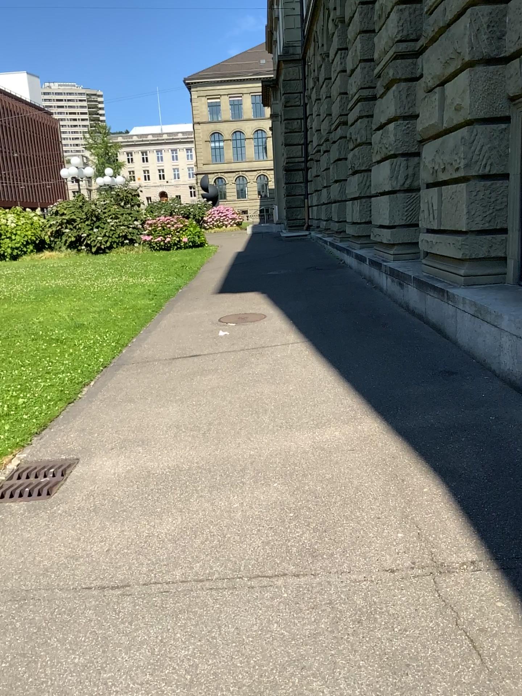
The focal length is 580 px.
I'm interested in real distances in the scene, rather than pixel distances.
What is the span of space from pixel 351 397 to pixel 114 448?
71.0 inches

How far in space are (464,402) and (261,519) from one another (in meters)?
1.97

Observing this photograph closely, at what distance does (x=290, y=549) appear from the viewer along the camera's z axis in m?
2.56

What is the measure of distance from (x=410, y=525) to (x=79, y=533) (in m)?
1.60

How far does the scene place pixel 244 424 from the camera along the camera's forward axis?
13.4 feet

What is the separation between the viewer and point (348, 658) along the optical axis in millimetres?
1915

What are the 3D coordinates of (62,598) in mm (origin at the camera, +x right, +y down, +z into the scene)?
(-803, 1049, 2354)

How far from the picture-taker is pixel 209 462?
3525mm

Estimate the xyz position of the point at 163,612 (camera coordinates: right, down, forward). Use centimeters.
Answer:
(-37, 104, 222)

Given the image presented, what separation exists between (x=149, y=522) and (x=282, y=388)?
2.04 metres

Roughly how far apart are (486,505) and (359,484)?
66cm

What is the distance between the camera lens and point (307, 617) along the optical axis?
213 centimetres

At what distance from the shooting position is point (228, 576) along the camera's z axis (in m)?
2.40

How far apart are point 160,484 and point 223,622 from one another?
125 centimetres

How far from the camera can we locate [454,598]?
2.14 metres

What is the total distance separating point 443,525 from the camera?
2.62m

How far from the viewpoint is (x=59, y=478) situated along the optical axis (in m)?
3.50

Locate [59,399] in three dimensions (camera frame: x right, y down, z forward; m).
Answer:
(-1.66, 0.49, 4.81)
